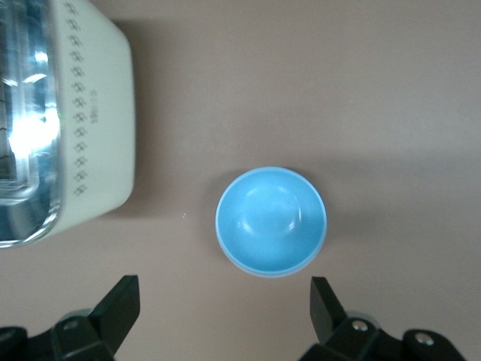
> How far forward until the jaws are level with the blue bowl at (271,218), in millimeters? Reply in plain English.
Measured along the approach axis, the fingertips are short of the blue bowl at (271,218) by 232 millimeters.
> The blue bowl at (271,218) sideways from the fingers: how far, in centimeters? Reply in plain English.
Taken left-right from the claw, the blue bowl at (271,218) is located 4.9 centimeters to the right.
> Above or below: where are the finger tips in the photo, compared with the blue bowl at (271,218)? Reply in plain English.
The finger tips appear below the blue bowl at (271,218) in the photo.
